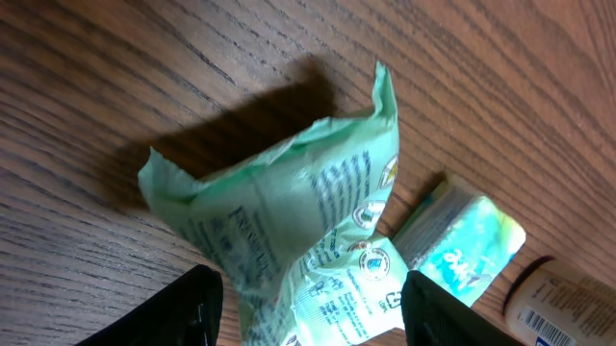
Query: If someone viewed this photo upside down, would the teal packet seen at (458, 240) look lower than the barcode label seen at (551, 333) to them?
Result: Yes
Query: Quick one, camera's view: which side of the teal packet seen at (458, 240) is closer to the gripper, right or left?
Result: Left
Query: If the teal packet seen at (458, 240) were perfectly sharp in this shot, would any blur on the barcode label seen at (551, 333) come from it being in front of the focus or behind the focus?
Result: Behind the focus
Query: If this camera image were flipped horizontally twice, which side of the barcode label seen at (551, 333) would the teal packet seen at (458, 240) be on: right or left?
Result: Left
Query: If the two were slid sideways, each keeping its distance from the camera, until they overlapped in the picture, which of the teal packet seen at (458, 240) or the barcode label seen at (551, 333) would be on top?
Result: The teal packet
